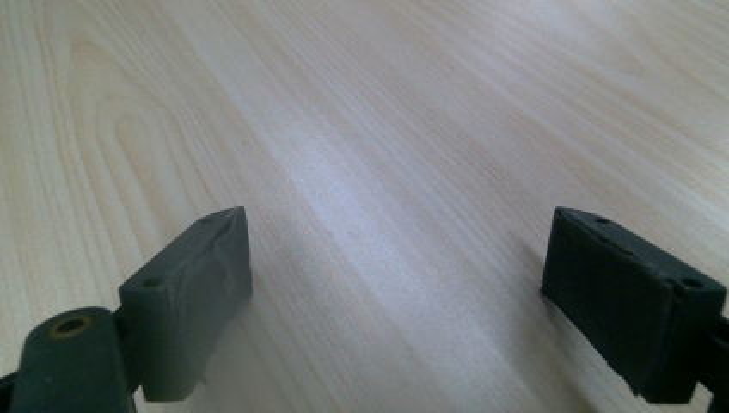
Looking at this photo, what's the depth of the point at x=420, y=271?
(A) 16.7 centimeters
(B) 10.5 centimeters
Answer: (B)
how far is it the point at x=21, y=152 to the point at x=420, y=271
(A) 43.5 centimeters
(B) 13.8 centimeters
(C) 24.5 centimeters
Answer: (B)
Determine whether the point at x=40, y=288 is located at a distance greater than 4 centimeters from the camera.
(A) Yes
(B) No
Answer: (A)
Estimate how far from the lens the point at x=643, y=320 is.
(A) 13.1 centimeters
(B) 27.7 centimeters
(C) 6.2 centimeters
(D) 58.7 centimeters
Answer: (C)
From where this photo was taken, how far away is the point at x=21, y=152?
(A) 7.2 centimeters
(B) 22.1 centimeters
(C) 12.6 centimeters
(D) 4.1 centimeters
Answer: (C)
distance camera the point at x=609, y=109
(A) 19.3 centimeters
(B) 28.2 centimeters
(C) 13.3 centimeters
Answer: (C)
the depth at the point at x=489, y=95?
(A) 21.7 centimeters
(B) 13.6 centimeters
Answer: (B)
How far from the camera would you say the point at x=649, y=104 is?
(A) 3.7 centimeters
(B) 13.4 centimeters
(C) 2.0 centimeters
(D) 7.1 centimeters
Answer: (B)
